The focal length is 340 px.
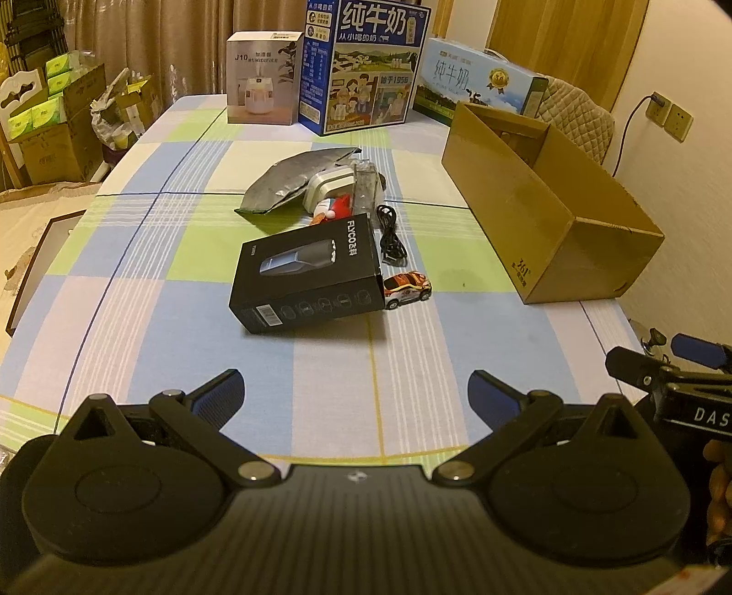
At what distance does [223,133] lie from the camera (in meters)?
0.576

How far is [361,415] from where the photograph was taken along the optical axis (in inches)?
10.65

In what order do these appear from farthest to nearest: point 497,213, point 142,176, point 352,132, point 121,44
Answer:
1. point 121,44
2. point 352,132
3. point 142,176
4. point 497,213

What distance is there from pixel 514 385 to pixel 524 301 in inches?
4.75

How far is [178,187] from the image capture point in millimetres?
451

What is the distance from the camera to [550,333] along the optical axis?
1.167 feet

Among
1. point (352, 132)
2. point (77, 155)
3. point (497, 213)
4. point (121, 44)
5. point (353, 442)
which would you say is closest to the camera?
point (353, 442)

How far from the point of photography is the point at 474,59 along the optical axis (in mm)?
597

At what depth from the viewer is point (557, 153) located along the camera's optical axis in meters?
0.536

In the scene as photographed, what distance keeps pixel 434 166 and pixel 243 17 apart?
1.314 metres

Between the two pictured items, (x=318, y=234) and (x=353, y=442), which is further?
(x=318, y=234)

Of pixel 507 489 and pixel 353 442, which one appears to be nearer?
pixel 507 489

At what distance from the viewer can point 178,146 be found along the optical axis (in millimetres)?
529

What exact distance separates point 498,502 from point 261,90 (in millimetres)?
694

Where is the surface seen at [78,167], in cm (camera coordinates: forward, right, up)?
(86.8, -100.2, 44.4)

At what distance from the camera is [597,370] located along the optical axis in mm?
326

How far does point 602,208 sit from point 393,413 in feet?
1.554

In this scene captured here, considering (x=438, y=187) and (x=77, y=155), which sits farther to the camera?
(x=77, y=155)

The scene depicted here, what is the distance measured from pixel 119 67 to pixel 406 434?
200.1 cm

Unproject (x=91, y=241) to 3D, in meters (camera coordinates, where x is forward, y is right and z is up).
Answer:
(0.355, -0.356, 0.066)

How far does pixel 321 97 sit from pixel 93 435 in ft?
2.032

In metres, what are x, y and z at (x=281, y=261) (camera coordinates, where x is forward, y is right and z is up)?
(0.291, -0.065, 0.026)

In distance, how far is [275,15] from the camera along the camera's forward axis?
1167 mm
